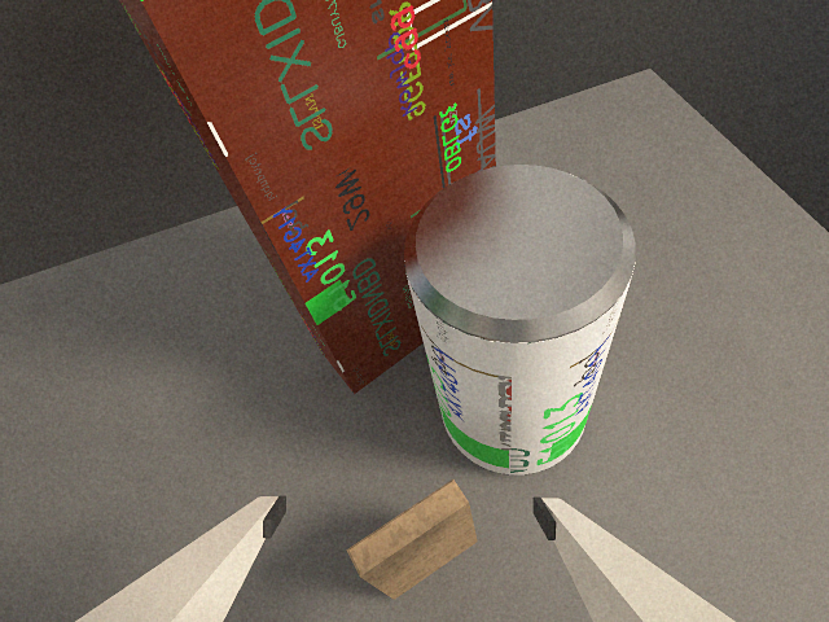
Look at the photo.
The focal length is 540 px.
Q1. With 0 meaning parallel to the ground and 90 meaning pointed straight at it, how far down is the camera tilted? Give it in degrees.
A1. About 55 deg

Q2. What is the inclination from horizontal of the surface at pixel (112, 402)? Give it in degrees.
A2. About 0 deg

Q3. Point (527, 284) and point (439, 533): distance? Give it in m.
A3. About 0.091 m

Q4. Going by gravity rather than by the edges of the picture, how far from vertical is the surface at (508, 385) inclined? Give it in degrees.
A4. About 0 deg

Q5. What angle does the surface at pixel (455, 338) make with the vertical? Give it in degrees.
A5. About 0 deg

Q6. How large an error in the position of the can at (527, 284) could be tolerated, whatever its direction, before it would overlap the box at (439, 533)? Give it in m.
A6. About 0.023 m

